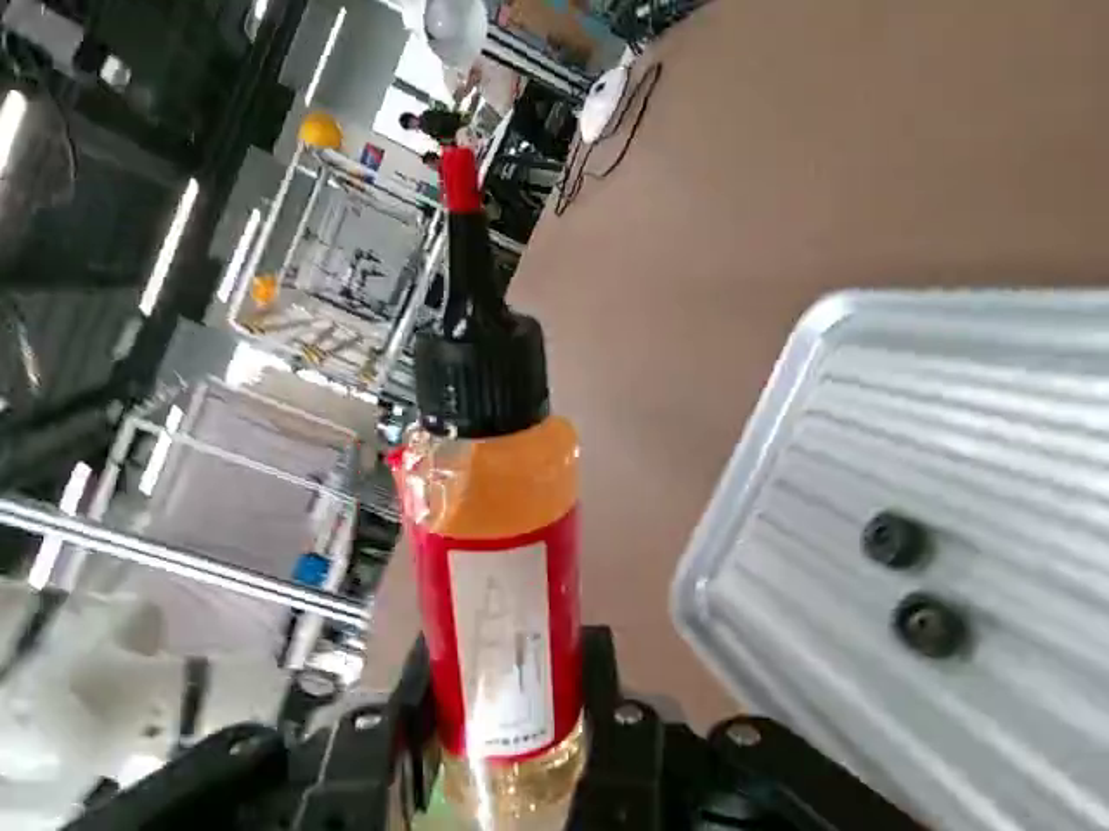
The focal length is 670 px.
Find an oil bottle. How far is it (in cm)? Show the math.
Position in the image: (487, 476)
Edges: (401, 490), (576, 485)
Size in pixels = √((576 − 401)² + (490 − 485)²) = 175 px
Real size ≈ 2.9 cm
Depth = focal length × real size / size in pixels = 670 × 2.9 / 175 = 11.1 cm
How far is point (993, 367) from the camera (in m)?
0.26
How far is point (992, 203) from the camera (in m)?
0.29
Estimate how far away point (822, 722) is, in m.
0.26
